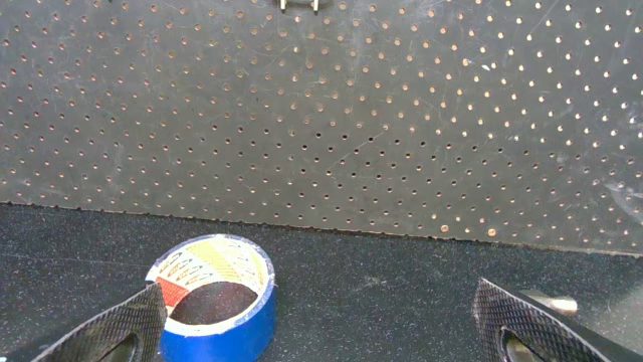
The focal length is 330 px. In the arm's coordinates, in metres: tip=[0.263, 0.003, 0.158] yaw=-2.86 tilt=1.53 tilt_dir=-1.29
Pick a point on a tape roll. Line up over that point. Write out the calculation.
Tape roll: pixel (213, 264)
Spot straight below the gripper: below the image
Gap right in the image ≈ -0.083 m
Gap up in the image ≈ 0.132 m
Image right, in the arm's axes = (cos(yaw), sin(yaw)) = (cos(-2.86), sin(-2.86)) = (-0.961, -0.278)
Image up, in the arm's axes = (-sin(yaw), cos(yaw)) = (0.278, -0.961)
Move = gap right × image right + gap up × image up = -0.083 × (-0.961, -0.278) + 0.132 × (0.278, -0.961) = (0.116, -0.104) m
Goal = tip + move = (0.263, 0.003) + (0.116, -0.104) = (0.379, -0.101) m
Distance to move = √(0.116² + (-0.104)²) = 0.156 m
Lined up to begin with (within 0.02 m)? 0.156 ≥ 0.02, so no
